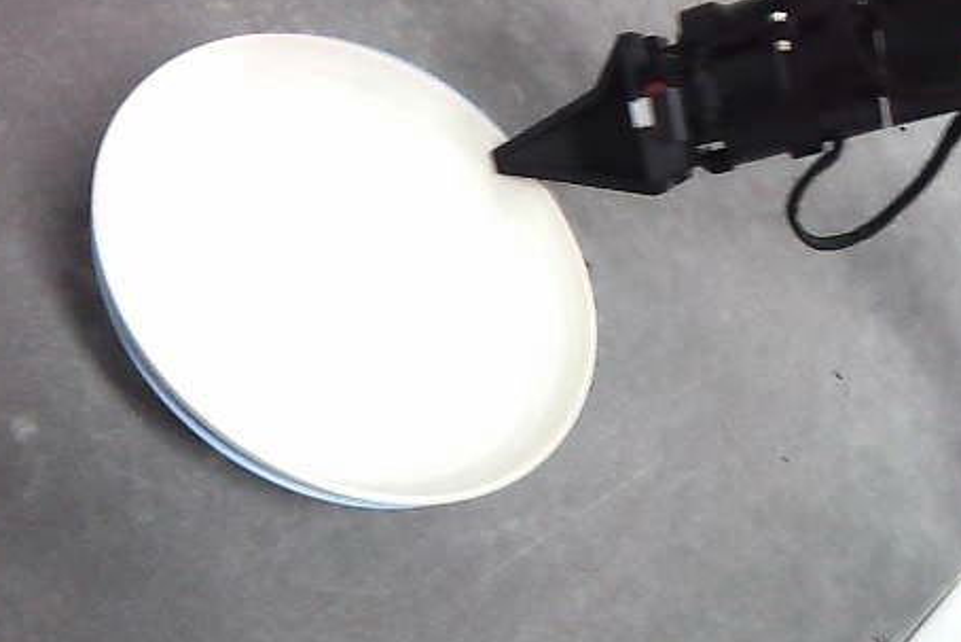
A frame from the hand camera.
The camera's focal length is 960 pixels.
What would you say the width of the white plate near (356, 304) is?
a. 0.216 m
b. 0.126 m
c. 0.371 m
Answer:
a. 0.216 m
What's the z-distance of the white plate near (356, 304) from the camera?
a. 0.243 m
b. 0.409 m
c. 0.086 m
d. 0.144 m
Answer:
b. 0.409 m
